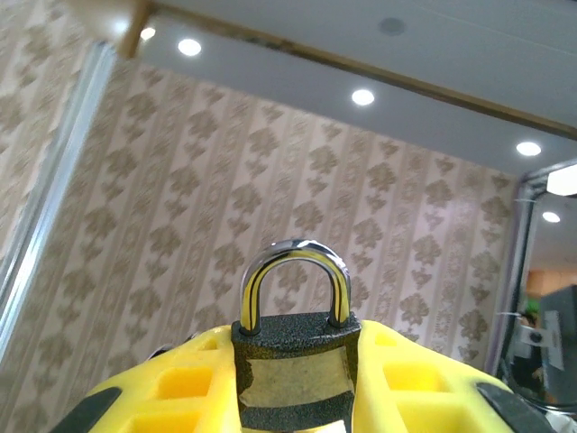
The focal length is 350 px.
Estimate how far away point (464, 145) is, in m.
2.42
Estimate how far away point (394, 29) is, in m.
1.96
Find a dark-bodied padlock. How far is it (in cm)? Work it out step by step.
Position in the image: (295, 360)
Edges: (232, 334), (358, 336)
Span in the image = sqrt((358 - 232)^2 + (336 - 334)^2) = 126 px
Physical span ≈ 3.1 cm
Distance from the camera = focal length * physical span / span in the image = 350 * 3.1 / 126 = 8.6 cm
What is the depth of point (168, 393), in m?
0.07
